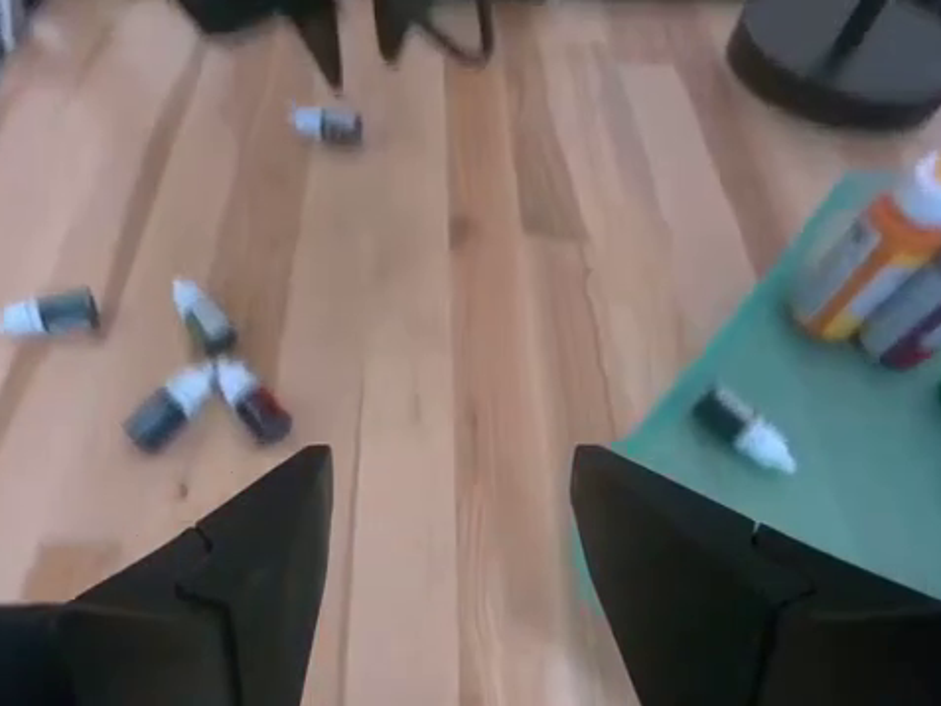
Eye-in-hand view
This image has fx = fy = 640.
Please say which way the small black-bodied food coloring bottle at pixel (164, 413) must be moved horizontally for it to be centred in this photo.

right

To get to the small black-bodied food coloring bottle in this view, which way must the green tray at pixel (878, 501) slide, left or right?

left

